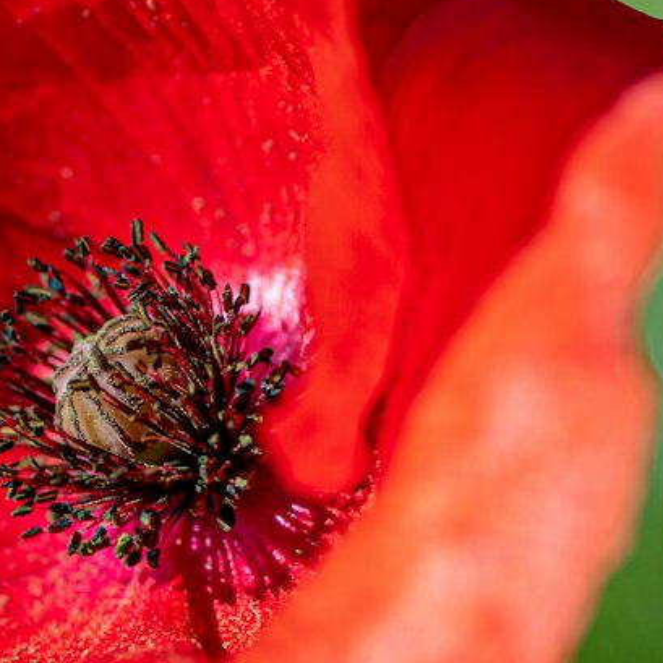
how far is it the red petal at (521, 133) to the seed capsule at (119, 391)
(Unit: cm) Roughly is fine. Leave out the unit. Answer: 4
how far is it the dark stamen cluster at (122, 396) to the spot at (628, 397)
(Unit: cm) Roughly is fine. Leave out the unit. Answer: 5
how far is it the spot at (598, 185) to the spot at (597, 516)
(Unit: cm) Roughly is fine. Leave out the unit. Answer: 1
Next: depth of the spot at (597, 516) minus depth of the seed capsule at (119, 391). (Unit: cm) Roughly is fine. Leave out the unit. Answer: -5
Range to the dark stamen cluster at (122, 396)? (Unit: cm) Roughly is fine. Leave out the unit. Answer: 15
